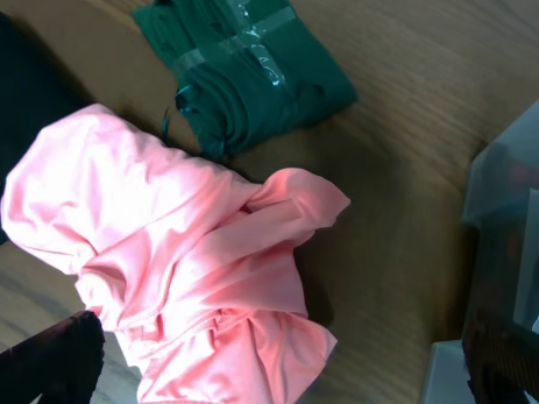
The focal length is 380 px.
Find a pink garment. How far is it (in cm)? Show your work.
Pixel: (175, 236)
Opposite edges: (2, 216), (306, 313)
Size in pixels = √((306 − 2)² + (313 − 216)²) = 319 px
True size ≈ 20.4 cm
Depth = focal length × true size / size in pixels = 380 × 20.4 / 319 = 24.3 cm
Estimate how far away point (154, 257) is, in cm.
24.5
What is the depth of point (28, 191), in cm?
24.2
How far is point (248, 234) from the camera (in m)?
0.249
